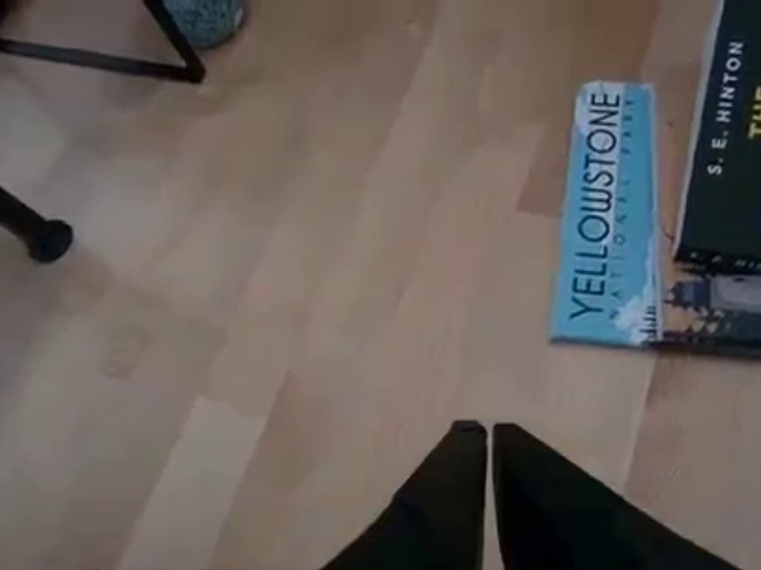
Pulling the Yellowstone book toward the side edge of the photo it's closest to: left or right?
right
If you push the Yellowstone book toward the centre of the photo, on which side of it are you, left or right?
right
